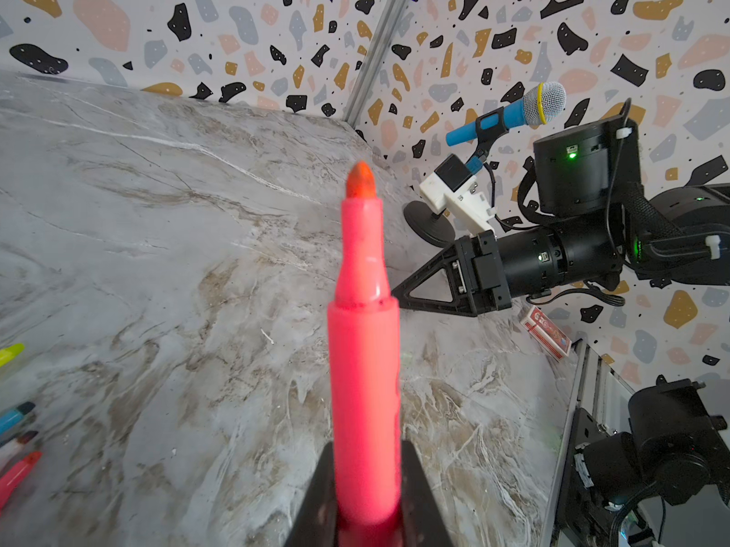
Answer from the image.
Looking through the camera, pixel (323, 416) is about 270 millimeters away.
The range from the camera to the pink pen at (363, 350) is 58 millimeters.
Comparing pixel (318, 24) with pixel (112, 169), the nearer to the camera is pixel (112, 169).
The camera is separated from pixel (79, 160) by 327 millimeters.
